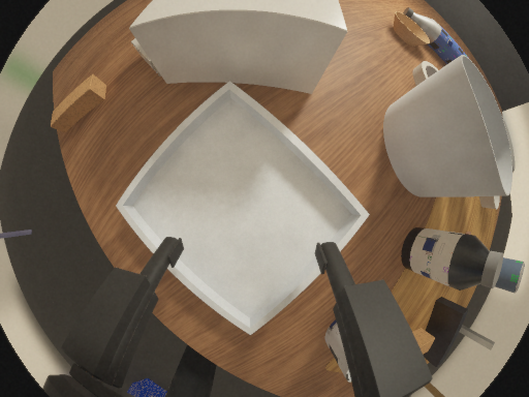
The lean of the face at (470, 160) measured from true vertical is 0°.
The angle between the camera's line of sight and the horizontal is 86°.
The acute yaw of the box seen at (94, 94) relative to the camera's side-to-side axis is 18°.
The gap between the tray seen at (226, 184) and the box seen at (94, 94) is 137 mm.
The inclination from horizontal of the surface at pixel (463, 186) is 90°.
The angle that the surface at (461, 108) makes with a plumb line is 0°.
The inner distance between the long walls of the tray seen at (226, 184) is 132 mm.
